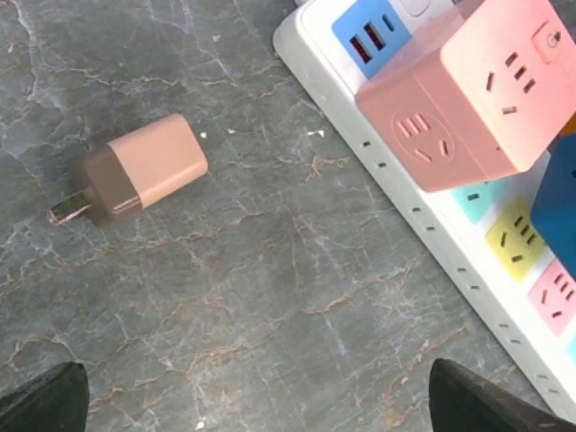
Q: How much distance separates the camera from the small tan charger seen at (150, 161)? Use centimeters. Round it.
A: 22
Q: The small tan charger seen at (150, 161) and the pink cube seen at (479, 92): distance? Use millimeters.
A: 124
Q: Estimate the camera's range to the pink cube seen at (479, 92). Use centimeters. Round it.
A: 22
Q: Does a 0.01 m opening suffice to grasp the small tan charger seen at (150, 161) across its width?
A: Nope
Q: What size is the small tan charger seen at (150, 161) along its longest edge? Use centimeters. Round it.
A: 6
